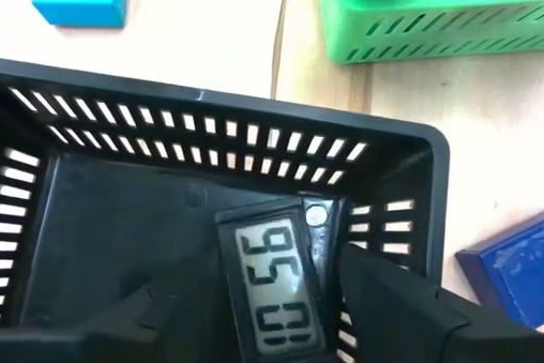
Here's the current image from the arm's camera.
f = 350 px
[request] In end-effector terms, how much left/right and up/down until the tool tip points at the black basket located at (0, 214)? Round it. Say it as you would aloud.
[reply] Left four inches, then up zero inches.
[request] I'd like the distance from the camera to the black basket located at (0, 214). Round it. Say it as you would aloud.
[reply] Five inches.
